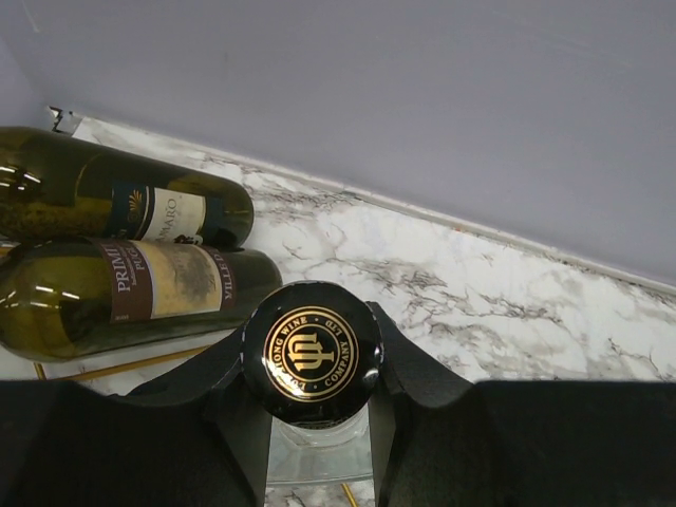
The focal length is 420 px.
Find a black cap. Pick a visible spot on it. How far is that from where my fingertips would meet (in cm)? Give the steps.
Where the fingertips would meet: pixel (322, 311), depth ≈ 14.9 cm
Black cap: pixel (313, 340), depth ≈ 8.9 cm
Ahead = object depth - fingertip depth = 8.9 - 14.9 = -6.0 cm
Right of the fingertips ≈ 0.1 cm
Down from the fingertips ≈ -0.1 cm
Straight-line distance = sqrt(ahead^2 + right^2 + down^2) = sqrt((-6.0)^2 + 0.1^2 + (-0.1)^2) = 6.0 cm
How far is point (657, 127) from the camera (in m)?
0.332
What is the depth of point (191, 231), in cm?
33.5
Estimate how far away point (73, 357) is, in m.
0.229
